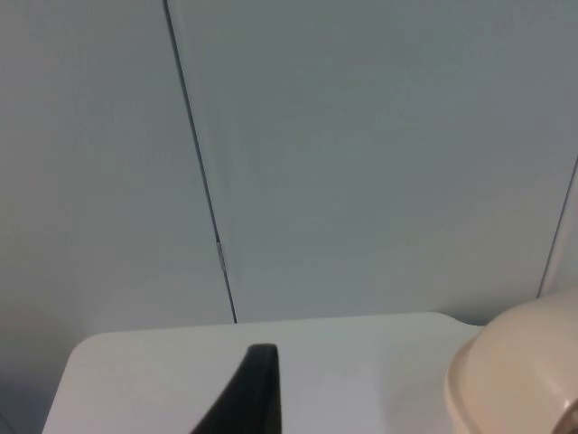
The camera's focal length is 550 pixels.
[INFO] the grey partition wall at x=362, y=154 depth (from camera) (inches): 23
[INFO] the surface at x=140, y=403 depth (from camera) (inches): 26
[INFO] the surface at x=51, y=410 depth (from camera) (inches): 26
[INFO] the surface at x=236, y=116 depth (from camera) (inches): 21
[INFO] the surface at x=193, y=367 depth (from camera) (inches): 27
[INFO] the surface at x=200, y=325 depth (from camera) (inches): 29
